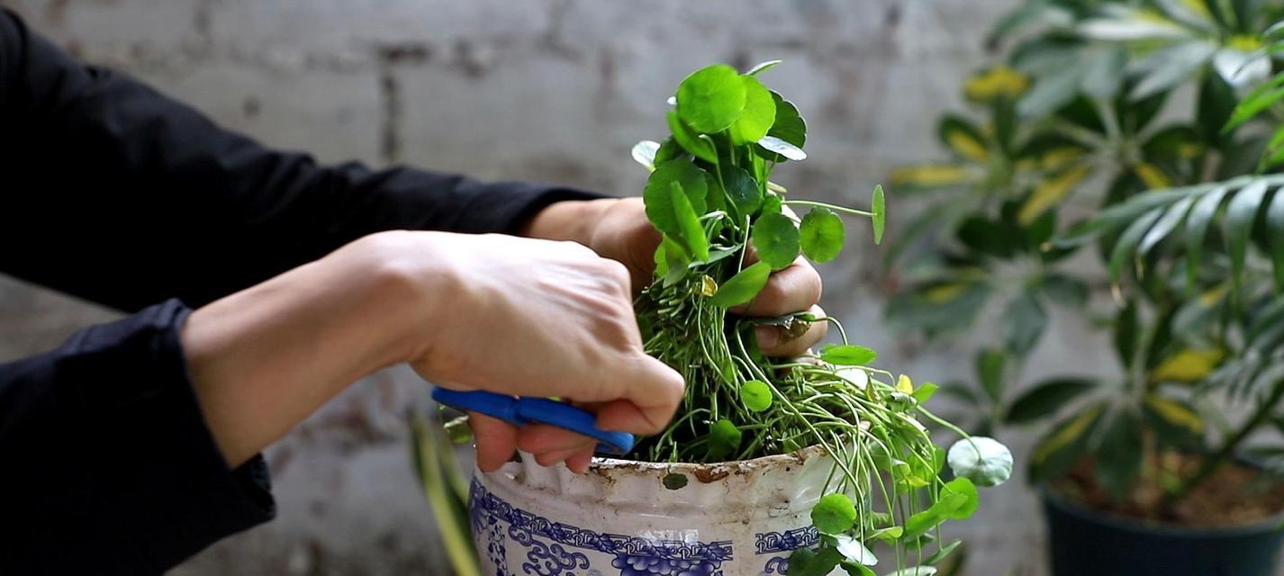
> How much distance separates the camera from the scissors? [centimetres]
64.7
